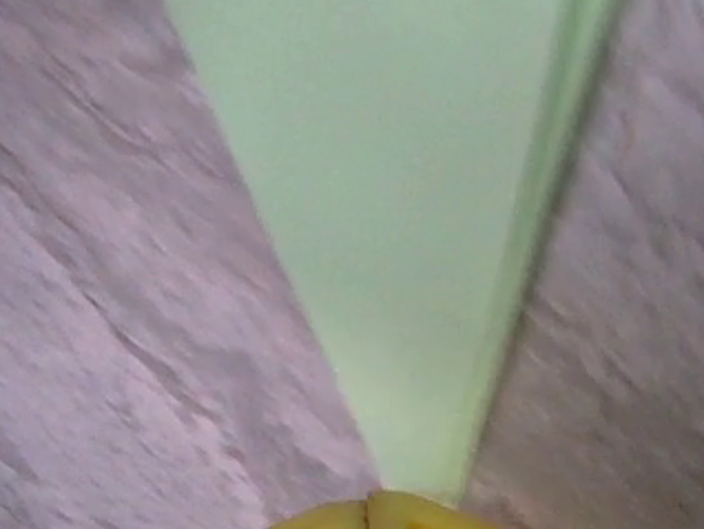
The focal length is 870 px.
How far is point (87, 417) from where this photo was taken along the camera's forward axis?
14.4 centimetres

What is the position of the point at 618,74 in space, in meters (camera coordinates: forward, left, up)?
(0.075, -0.023, 0.017)

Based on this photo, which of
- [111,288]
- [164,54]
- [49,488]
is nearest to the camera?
[164,54]

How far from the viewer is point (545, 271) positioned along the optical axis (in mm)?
85

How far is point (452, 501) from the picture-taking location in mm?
100

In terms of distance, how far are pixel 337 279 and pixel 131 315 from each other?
0.150 feet

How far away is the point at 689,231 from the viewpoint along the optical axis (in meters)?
0.076

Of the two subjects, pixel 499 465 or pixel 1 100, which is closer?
pixel 499 465

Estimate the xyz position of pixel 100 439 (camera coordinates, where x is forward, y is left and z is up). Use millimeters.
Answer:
(143, 41, -28)

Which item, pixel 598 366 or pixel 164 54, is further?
pixel 164 54

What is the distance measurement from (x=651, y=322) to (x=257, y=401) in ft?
0.184

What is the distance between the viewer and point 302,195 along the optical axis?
9.5 cm

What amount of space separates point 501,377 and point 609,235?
0.021m

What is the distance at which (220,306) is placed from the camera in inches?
4.55

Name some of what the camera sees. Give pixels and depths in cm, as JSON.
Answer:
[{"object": "paper", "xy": [401, 14], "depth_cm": 7.6}]

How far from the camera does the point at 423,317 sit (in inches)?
3.43

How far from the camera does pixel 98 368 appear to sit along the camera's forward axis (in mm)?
137
